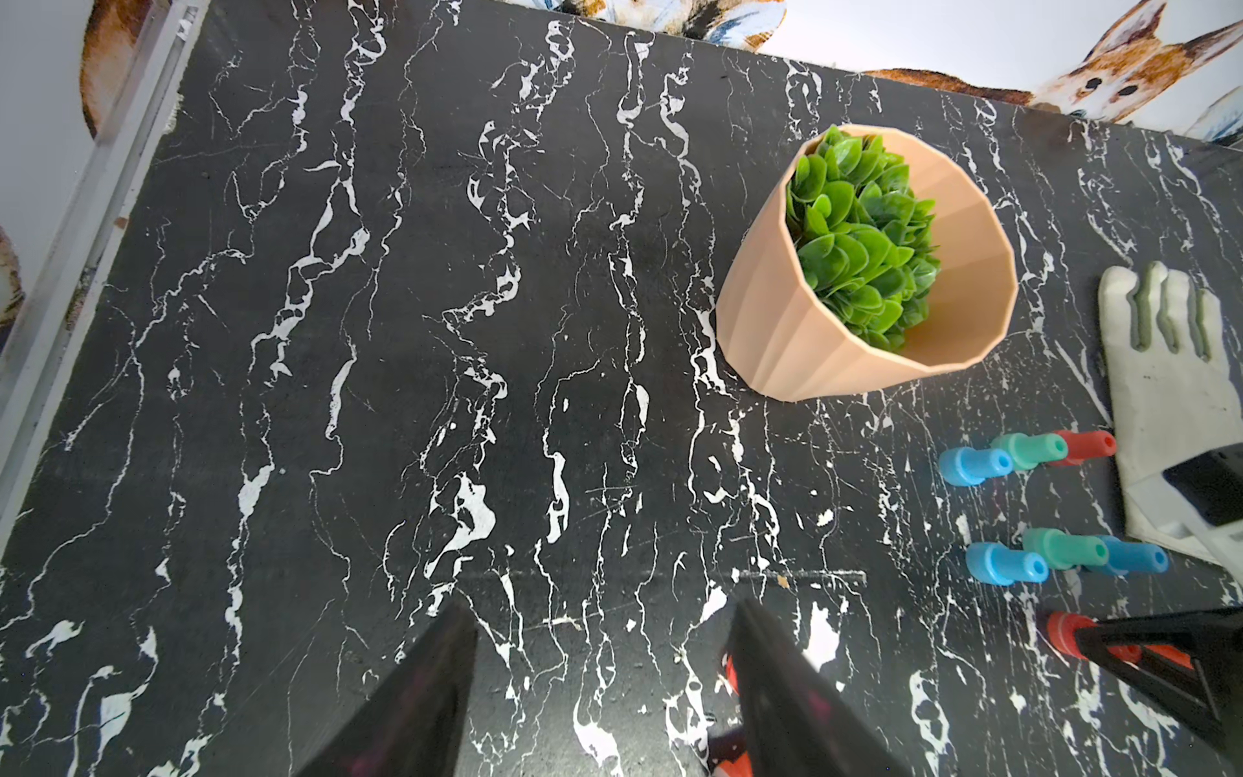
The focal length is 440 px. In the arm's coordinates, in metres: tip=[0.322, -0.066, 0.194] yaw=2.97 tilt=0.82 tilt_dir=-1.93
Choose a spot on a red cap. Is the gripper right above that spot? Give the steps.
Red cap: pixel (1089, 443)
Going straight down, the gripper lands at: (553, 570)
Error right in the image ≈ 0.384 m
Error up in the image ≈ 0.076 m
Image right, in the arm's axes = (cos(yaw), sin(yaw)) = (cos(2.97), sin(2.97)) = (-0.985, 0.171)
Image up, in the arm's axes = (-sin(yaw), cos(yaw)) = (-0.171, -0.985)
Move = error right * image right + error up * image up = 0.384 * (-0.985, 0.171) + 0.076 * (-0.171, -0.985) = (-0.391, -0.009) m
Target = tip + move = (0.322, -0.066) + (-0.391, -0.009) = (-0.069, -0.075) m
Length of the move = sqrt((-0.391)^2 + (-0.009)^2) = 0.391 m
Lined up (within 0.02 m)? 0.391 >= 0.02, so no
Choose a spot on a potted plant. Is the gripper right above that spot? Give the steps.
Potted plant: pixel (809, 322)
Going straight down, the gripper lands at: (553, 570)
Error right in the image ≈ 0.112 m
Error up in the image ≈ 0.109 m
Image right, in the arm's axes = (cos(yaw), sin(yaw)) = (cos(2.97), sin(2.97)) = (-0.985, 0.171)
Image up, in the arm's axes = (-sin(yaw), cos(yaw)) = (-0.171, -0.985)
Move = error right * image right + error up * image up = 0.112 * (-0.985, 0.171) + 0.109 * (-0.171, -0.985) = (-0.129, -0.088) m
Target = tip + move = (0.322, -0.066) + (-0.129, -0.088) = (0.193, -0.154) m
Length of the move = sqrt((-0.129)^2 + (-0.088)^2) = 0.156 m
Lined up (within 0.02 m)? 0.156 >= 0.02, so no
